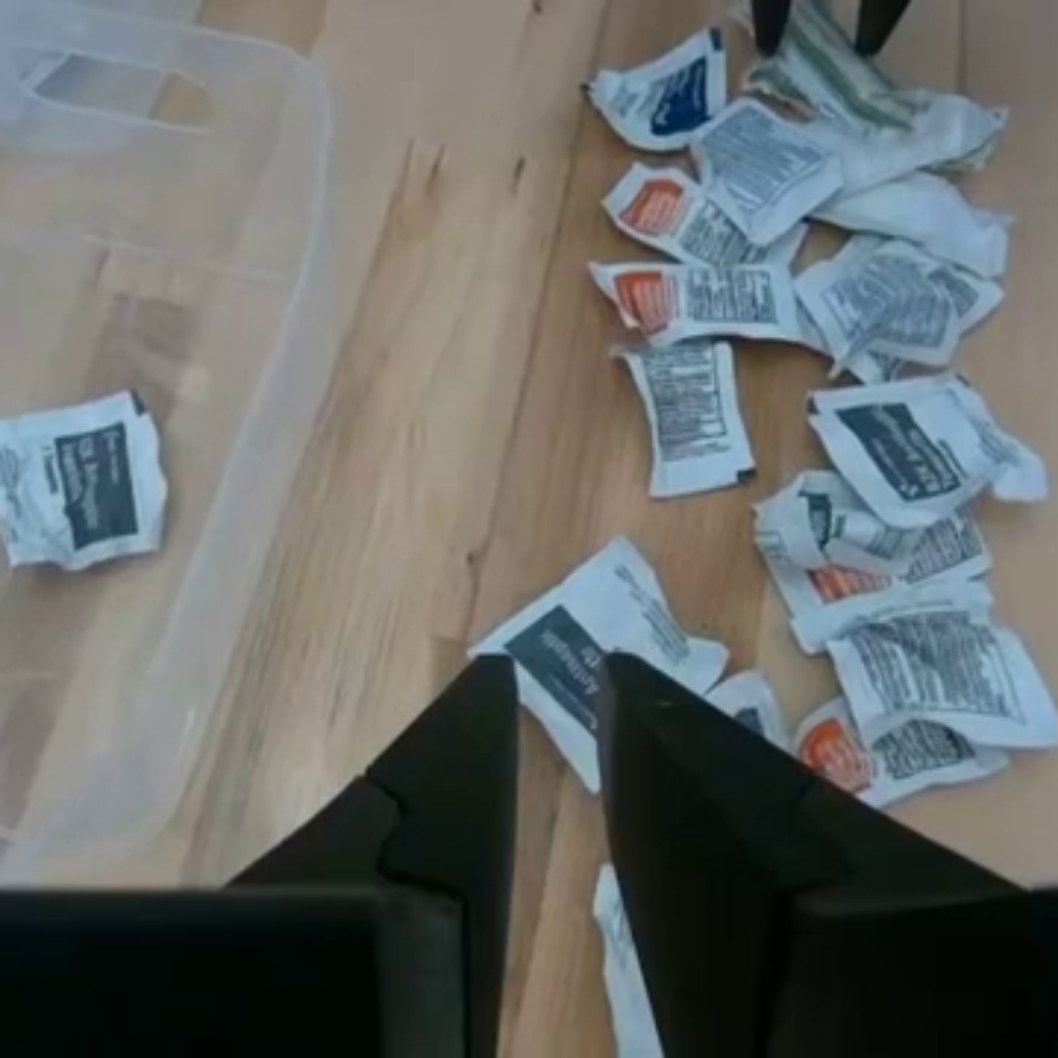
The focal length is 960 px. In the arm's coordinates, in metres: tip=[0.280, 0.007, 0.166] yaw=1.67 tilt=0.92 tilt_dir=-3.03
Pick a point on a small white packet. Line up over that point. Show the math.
Small white packet: pixel (601, 615)
Spot straight below the gripper: (526, 934)
Offset right in the image ≈ 0.022 m
Offset up in the image ≈ 0.075 m
Image right, in the arm's axes = (cos(yaw), sin(yaw)) = (cos(1.67), sin(1.67)) = (-0.099, 0.995)
Image up, in the arm's axes = (-sin(yaw), cos(yaw)) = (-0.995, -0.099)
Move = offset right · image right + offset up · image up = 0.022 · (-0.099, 0.995) + 0.075 · (-0.995, -0.099) = (-0.077, 0.014) m
Goal = tip + move = (0.280, 0.007) + (-0.077, 0.014) = (0.203, 0.021) m
Length of the move = √((-0.077)² + 0.014²) = 0.078 m
Lined up before moving (within 0.02 m)? 0.078 ≥ 0.02, so no
